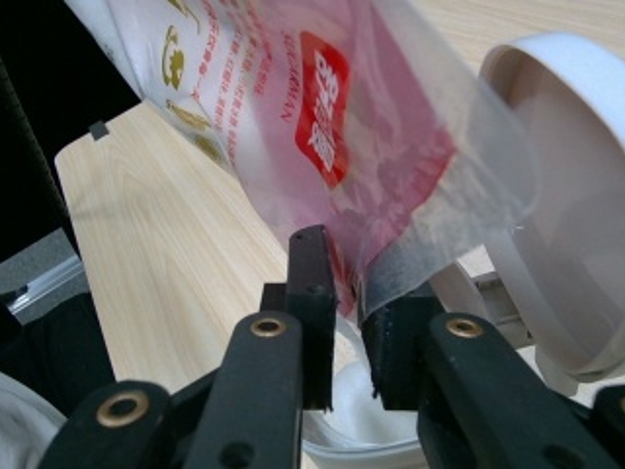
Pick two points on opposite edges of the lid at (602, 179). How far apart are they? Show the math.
Actual size ≈ 7.1 cm
Endpoints: (599, 48), (607, 376)
Size in pixels = √((607 - 599)² + (376 - 48)²) = 328 px
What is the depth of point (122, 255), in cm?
37.0
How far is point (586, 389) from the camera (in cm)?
20.3
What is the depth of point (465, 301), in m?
0.14
